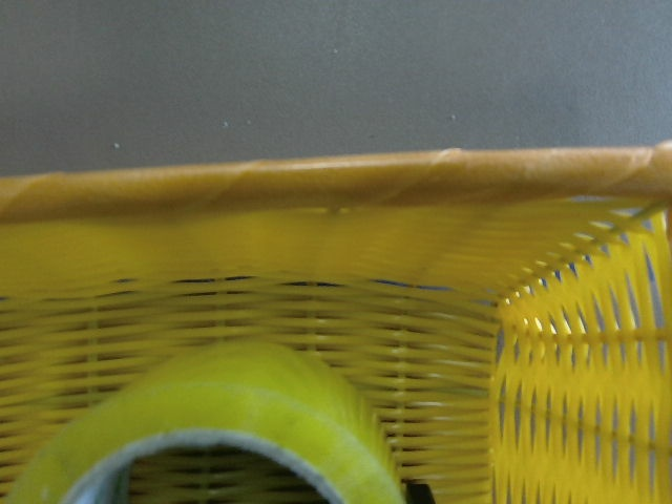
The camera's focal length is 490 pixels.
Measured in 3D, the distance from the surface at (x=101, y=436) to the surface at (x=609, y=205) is 131 mm.
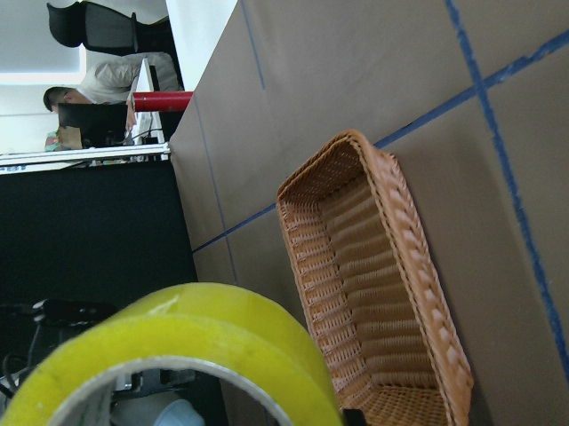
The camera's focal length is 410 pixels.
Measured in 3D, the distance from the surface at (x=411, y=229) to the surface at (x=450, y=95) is 145 mm.
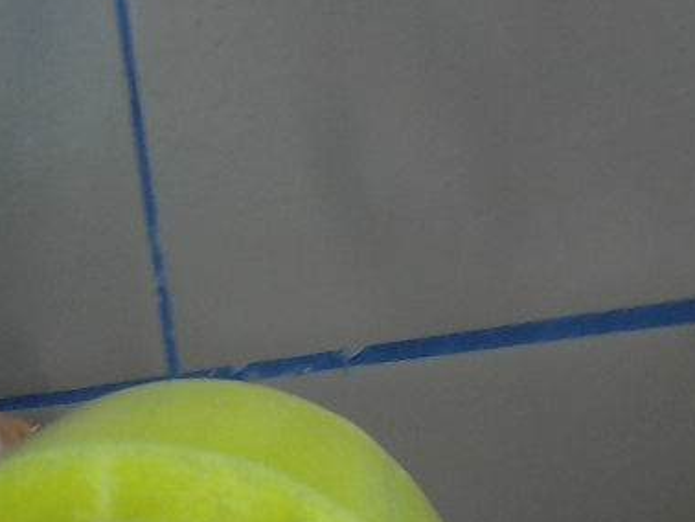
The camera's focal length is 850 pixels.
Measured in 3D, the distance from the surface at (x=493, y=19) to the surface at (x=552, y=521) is 226 mm.
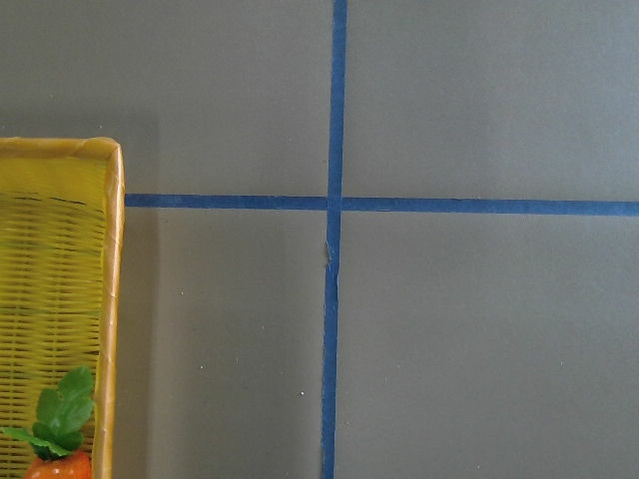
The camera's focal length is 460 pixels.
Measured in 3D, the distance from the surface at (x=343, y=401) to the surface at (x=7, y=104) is 346 mm.
